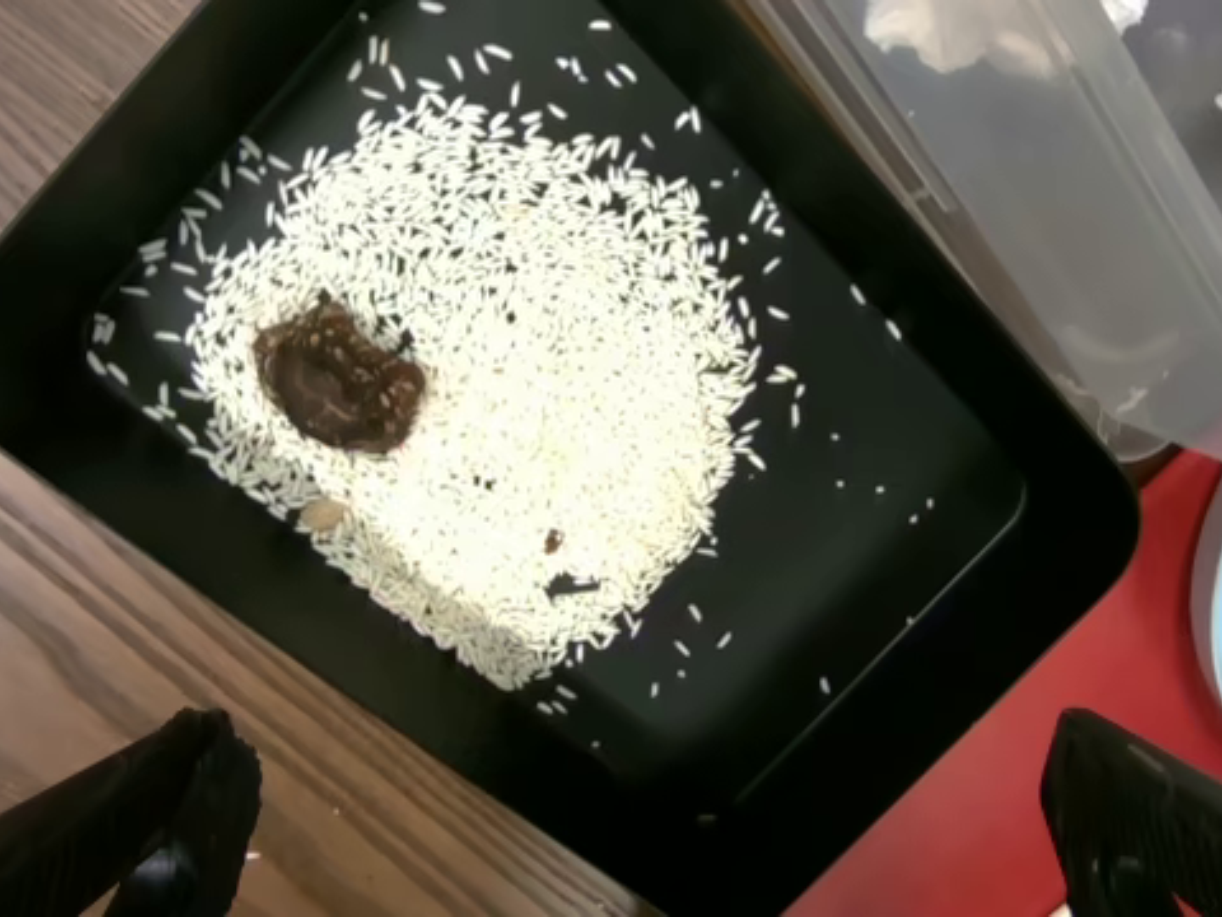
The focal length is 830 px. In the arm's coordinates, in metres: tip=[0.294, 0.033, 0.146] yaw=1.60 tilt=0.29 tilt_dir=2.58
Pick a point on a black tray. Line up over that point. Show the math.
Black tray: at (714, 785)
Where the gripper would land: (563, 466)
Error right in the picture ≈ 0.050 m
Error up in the picture ≈ -0.114 m
Picture right, in the arm's axes = (cos(yaw), sin(yaw)) = (cos(1.60), sin(1.60)) = (-0.029, 1.000)
Picture up, in the arm's axes = (-sin(yaw), cos(yaw)) = (-1.000, -0.029)
Move = error right × picture right + error up × picture up = 0.050 × (-0.029, 1.000) + (-0.114) × (-1.000, -0.029) = (0.113, 0.053) m
Goal = tip + move = (0.294, 0.033) + (0.113, 0.053) = (0.407, 0.086) m
Distance to move = √(0.113² + 0.053²) = 0.125 m
Already lined up (within 0.02 m)? 0.125 ≥ 0.02, so no
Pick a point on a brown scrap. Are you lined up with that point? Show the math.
Brown scrap: at (347, 385)
Where the gripper would land: (563, 466)
Error right in the picture ≈ -0.056 m
Error up in the picture ≈ 0.027 m
Picture right, in the arm's axes = (cos(yaw), sin(yaw)) = (cos(1.60), sin(1.60)) = (-0.029, 1.000)
Picture up, in the arm's axes = (-sin(yaw), cos(yaw)) = (-1.000, -0.029)
Move = error right × picture right + error up × picture up = -0.056 × (-0.029, 1.000) + 0.027 × (-1.000, -0.029) = (-0.025, -0.057) m
Goal = tip + move = (0.294, 0.033) + (-0.025, -0.057) = (0.269, -0.024) m
Distance to move = √((-0.025)² + (-0.057)²) = 0.062 m
Lined up (within 0.02 m)? 0.062 ≥ 0.02, so no
